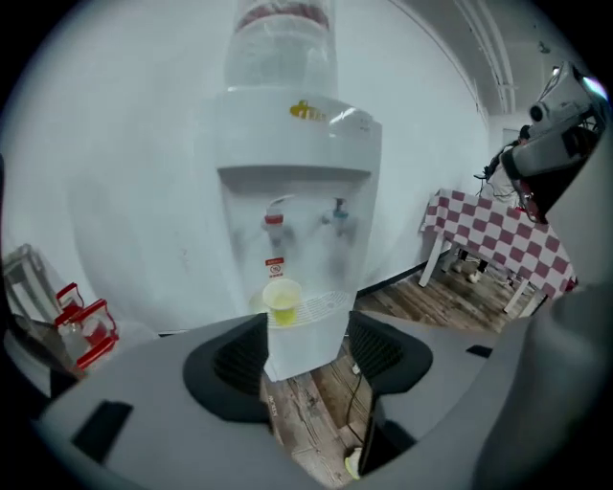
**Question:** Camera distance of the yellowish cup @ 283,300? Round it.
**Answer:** 28cm, roughly.

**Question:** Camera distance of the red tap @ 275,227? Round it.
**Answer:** 18cm, roughly.

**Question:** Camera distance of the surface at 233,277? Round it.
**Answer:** 21cm, roughly.

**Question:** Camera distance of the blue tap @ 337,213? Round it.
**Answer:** 22cm, roughly.

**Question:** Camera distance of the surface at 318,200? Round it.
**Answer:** 22cm, roughly.

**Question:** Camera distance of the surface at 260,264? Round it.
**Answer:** 23cm, roughly.

